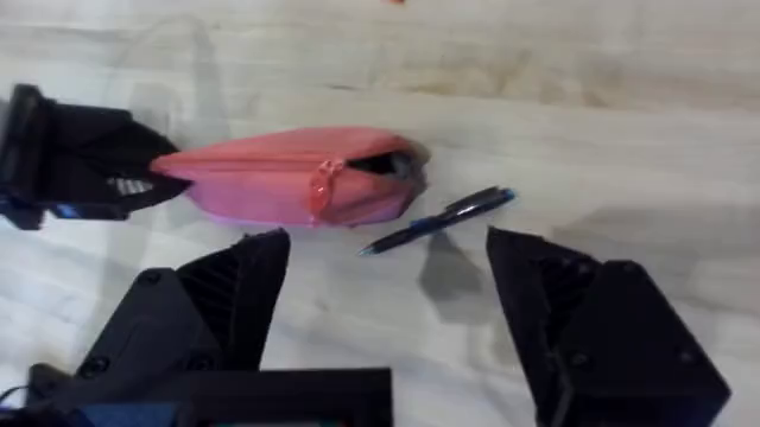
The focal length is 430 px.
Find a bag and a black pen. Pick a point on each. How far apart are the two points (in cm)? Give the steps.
Bag: at (317, 176), depth ≈ 32.4 cm
Black pen: at (481, 202), depth ≈ 35.4 cm
Gap across the image ≈ 13.0 cm
Depth gap = 35.4 - 32.4 = 3.0 cm
Total distance = √(gap across the image² + depth gap²) = √(13.0² + 3.0²) = 13.3 cm
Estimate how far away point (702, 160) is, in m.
0.309
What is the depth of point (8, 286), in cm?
57.4
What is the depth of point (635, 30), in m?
0.331
